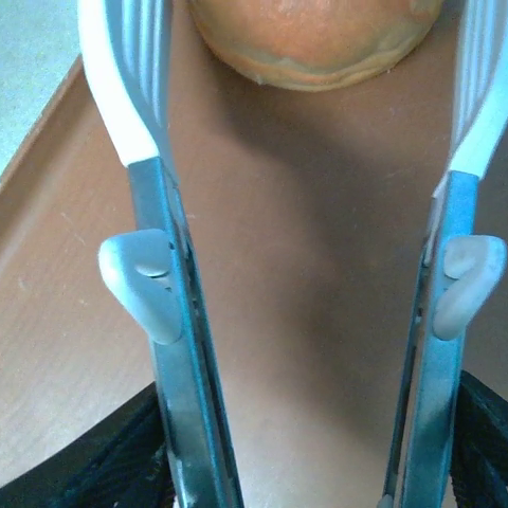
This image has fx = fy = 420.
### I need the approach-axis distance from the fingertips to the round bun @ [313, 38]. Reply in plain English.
Something like 6.4 centimetres.

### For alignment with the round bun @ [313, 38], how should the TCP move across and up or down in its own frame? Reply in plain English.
Move the gripper 0.1 centimetres left and 7.2 centimetres up.

